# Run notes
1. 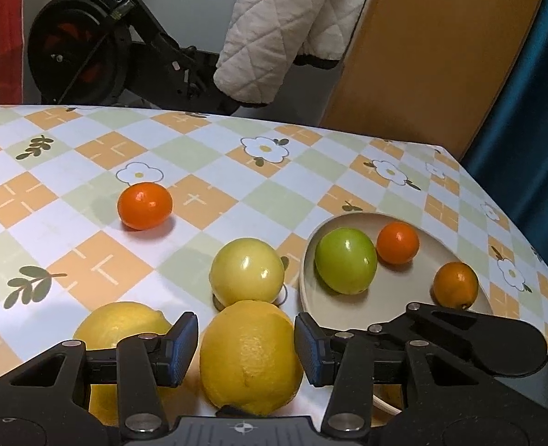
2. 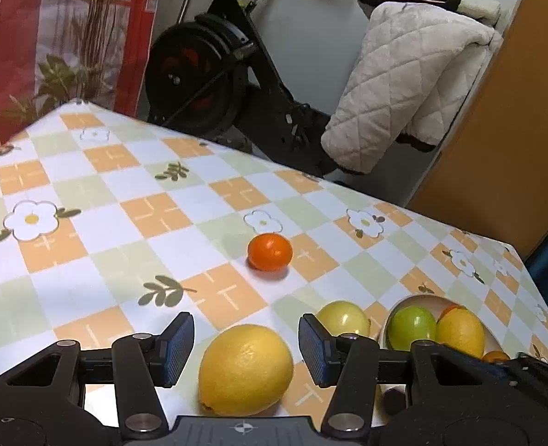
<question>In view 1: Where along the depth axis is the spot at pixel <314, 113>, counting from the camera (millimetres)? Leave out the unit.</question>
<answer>1182</answer>
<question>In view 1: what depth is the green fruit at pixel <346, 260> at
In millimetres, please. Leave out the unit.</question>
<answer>229</answer>
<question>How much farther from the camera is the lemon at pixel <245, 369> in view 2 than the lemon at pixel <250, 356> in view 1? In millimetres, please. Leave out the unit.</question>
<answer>46</answer>
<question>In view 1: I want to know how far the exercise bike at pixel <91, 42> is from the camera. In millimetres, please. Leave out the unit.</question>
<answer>880</answer>
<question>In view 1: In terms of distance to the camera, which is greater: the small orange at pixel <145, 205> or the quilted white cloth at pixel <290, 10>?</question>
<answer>quilted white cloth</answer>
